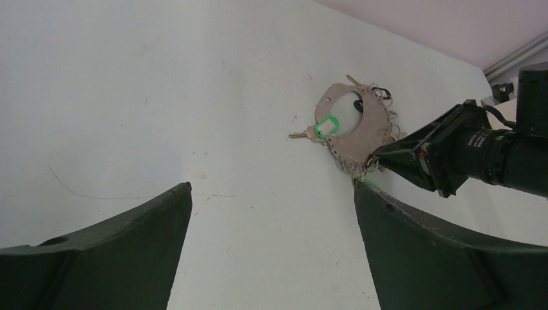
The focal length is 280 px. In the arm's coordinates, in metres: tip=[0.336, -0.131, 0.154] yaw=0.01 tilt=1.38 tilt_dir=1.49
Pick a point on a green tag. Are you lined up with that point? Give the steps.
Green tag: at (326, 127)
Going straight down, the gripper lands at: (210, 240)
Error right in the picture: about 0.145 m
Error up in the picture: about 0.168 m
Picture right, in the arm's axes = (cos(yaw), sin(yaw)) = (cos(0.01), sin(0.01)) = (1.000, 0.010)
Picture up, in the arm's axes = (-sin(yaw), cos(yaw)) = (-0.010, 1.000)
Move = error right * picture right + error up * picture up = 0.145 * (1.000, 0.010) + 0.168 * (-0.010, 1.000) = (0.143, 0.169) m
Target = tip + move = (0.336, -0.131) + (0.143, 0.169) = (0.479, 0.038) m
Distance to move = sqrt(0.143^2 + 0.169^2) = 0.221 m
Lined up (within 0.02 m)? 0.221 >= 0.02, so no
